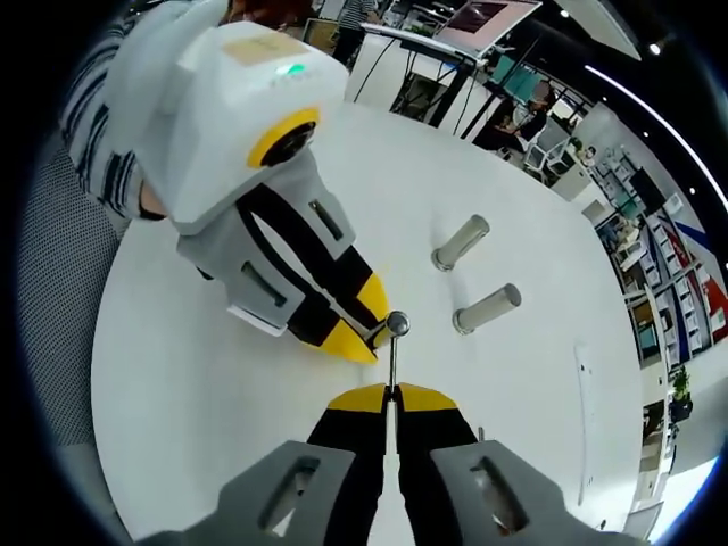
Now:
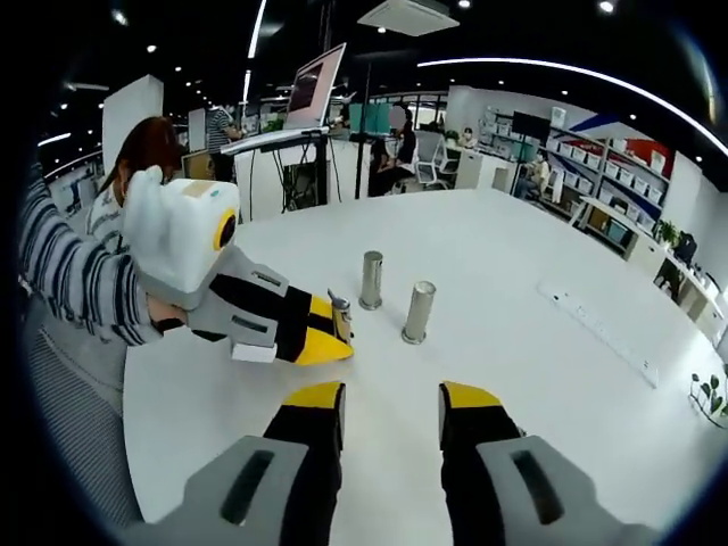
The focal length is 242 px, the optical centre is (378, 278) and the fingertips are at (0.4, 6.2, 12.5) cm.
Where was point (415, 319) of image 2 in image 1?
[479, 312]
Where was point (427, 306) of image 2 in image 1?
[500, 311]
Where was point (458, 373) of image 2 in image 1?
[469, 385]
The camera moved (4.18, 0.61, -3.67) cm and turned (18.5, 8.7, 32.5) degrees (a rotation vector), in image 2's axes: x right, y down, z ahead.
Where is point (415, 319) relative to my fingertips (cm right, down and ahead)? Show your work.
In image 1: (479, 312)
Lens distortion: too large to triangulate
Depth ≈ 22.0 cm
Right of the camera = (x − centre x) × depth ÷ focal length = (415 − 378) × 22.0 ÷ 242 = 3.4 cm
Down from the camera = (y − centre y) × depth ÷ focal length = (319 − 278) × 22.0 ÷ 242 = 3.7 cm
Offset = (right, down, depth) − fingertips = (3.4, 3.7, 22.0) − (0.4, 6.2, 12.5) = (3.0, -2.5, 9.5) cm
Between the fingers? no
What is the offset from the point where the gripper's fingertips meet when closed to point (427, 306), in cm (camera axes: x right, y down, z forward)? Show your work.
In image 1: (500, 311)
Lens distortion: too large to triangulate
Depth ≈ 20.9 cm
Right of the camera = (x − centre x) × depth ÷ focal length = (427 − 378) × 20.9 ÷ 242 = 4.2 cm
Down from the camera = (y − centre y) × depth ÷ focal length = (306 − 278) × 20.9 ÷ 242 = 2.4 cm
Offset = (right, down, depth) − fingertips = (4.2, 2.4, 20.9) − (0.4, 6.2, 12.5) = (3.8, -3.8, 8.4) cm
Between the fingers? no
